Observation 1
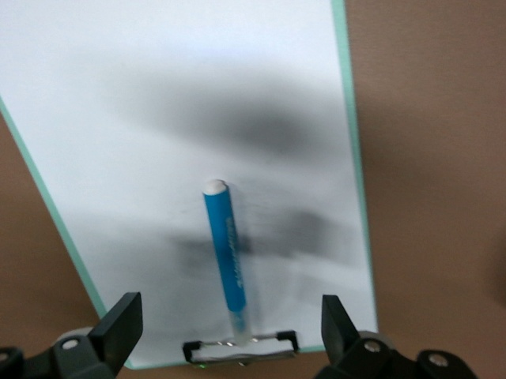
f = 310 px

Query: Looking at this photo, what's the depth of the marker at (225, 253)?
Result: 20.9 cm
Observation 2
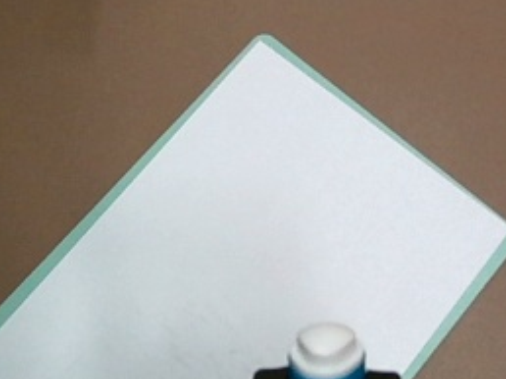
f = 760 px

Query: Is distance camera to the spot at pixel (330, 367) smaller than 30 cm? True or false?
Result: True
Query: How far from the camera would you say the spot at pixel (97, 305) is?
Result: 49.3 cm
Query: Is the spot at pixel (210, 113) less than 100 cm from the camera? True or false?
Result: True
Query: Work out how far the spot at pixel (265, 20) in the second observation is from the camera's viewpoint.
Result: 52.5 cm
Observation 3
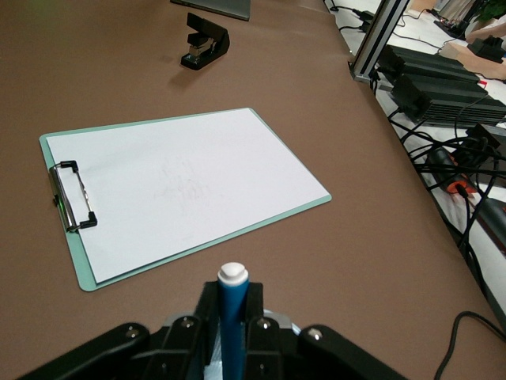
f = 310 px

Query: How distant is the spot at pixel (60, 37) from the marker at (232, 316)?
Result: 61.3 cm
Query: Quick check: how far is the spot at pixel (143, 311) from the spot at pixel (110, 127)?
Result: 25.7 cm
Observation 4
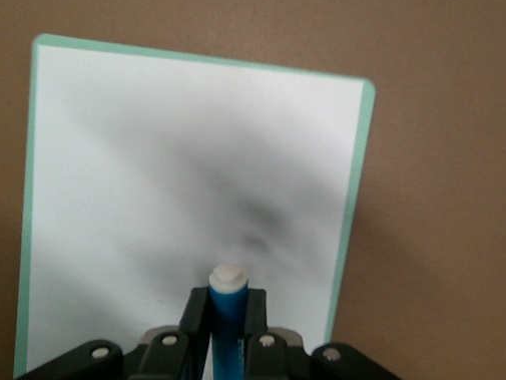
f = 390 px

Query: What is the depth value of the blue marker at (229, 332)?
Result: 15.3 cm
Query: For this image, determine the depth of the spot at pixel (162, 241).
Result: 26.7 cm
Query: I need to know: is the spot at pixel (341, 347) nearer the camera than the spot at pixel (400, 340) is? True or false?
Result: True
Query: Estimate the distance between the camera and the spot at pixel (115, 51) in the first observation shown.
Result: 18.1 cm
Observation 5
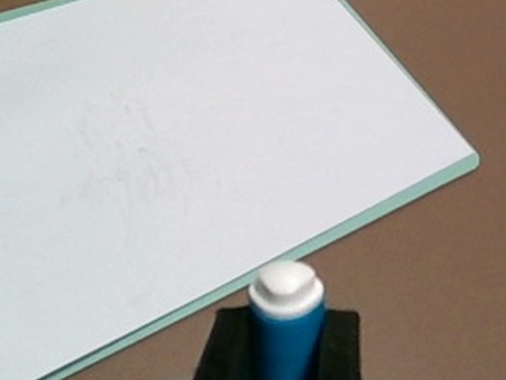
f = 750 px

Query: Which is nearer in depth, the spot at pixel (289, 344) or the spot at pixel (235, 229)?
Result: The spot at pixel (289, 344)
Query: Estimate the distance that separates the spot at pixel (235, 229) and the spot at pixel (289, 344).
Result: 24.0 cm
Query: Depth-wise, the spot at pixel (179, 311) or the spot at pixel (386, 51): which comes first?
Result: The spot at pixel (179, 311)
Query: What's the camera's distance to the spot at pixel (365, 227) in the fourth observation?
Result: 26.3 cm
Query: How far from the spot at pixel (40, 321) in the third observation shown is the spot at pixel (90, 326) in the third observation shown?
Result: 3.8 cm
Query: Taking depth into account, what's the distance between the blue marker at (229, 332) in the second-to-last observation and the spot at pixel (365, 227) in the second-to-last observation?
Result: 14.2 cm
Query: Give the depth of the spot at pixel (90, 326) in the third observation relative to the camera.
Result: 24.2 cm
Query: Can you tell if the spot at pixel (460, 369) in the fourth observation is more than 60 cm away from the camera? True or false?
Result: False
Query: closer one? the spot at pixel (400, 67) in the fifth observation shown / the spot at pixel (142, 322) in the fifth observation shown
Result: The spot at pixel (142, 322) in the fifth observation shown
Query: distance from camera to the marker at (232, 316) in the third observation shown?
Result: 14.7 cm
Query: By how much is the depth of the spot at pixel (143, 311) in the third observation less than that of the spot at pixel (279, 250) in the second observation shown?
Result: 22.3 cm
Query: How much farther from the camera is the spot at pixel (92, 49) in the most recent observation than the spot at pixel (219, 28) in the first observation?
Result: 27.3 cm
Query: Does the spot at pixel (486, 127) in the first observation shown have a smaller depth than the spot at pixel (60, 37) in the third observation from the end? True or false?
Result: True
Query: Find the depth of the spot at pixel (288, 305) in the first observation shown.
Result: 23.6 cm
